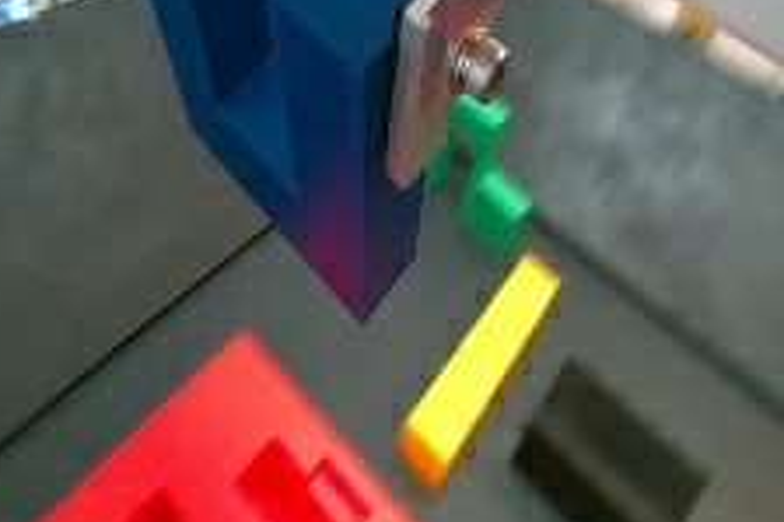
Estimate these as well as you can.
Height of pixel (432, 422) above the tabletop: 3.7 centimeters
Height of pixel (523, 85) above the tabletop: 7.1 centimeters
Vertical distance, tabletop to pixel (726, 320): 2.7 centimeters
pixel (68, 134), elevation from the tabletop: 10.8 centimeters
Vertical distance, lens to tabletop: 38.8 centimeters
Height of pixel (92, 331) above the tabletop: 2.1 centimeters
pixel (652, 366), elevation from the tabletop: 0.0 centimeters
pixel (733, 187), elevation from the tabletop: 9.2 centimeters
